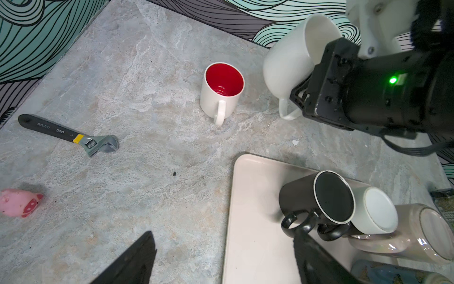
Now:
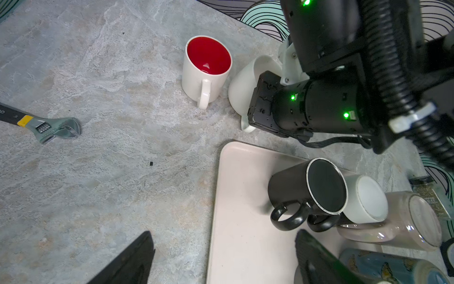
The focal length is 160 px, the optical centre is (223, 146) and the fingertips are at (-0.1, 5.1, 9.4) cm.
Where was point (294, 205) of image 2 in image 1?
[303, 214]
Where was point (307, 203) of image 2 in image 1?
[314, 212]
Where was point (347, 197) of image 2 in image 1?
[354, 207]
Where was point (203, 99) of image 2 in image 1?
[219, 117]
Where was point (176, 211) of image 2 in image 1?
[196, 216]
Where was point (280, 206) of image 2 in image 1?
[291, 215]
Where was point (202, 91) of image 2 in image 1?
[218, 110]
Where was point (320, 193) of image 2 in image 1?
[327, 203]
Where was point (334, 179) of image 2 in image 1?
[341, 191]
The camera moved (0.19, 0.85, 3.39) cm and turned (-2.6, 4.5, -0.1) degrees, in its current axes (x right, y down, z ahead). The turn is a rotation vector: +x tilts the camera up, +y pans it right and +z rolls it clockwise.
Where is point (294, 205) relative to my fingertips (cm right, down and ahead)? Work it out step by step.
Same point in image 1: (303, 214)
Lens distortion: small
With the camera's turn undone = (303, 214) rotated by (2.6, -4.5, 0.1) degrees = (287, 204)
Shift in x = 287 − 294 = -7 px, too small to triangulate
Depth by eye ≈ 25.3 cm
Right of the camera ≈ 11.3 cm
Down from the camera ≈ 8.8 cm
Offset = (right, down, depth) − fingertips = (11.3, 8.8, 25.3) − (-0.1, 5.1, 9.4) = (11.4, 3.7, 15.9) cm
Between the fingers? no
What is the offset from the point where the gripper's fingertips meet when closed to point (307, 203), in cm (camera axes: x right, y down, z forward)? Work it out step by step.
Same point in image 1: (314, 212)
Lens distortion: small
With the camera's turn undone = (314, 212) rotated by (2.6, -4.5, 0.1) degrees = (297, 201)
Shift in x = 297 − 307 = -10 px
Pixels from centre = 297 − 223 = 74 px
Depth = (focal length × move right − pixels from centre × move ahead) ÷ shift = (160 × 0.19 − 74 × 3.39) ÷ (-10) = (30.4 − 250.86) ÷ (-10) = -220.46 ÷ (-10) = 22.0 cm
Right of the camera ≈ 11.5 cm
Down from the camera ≈ 7.4 cm
Offset = (right, down, depth) − fingertips = (11.5, 7.4, 22.0) − (-0.1, 5.1, 9.4) = (11.6, 2.3, 12.6) cm
Between the fingers? no
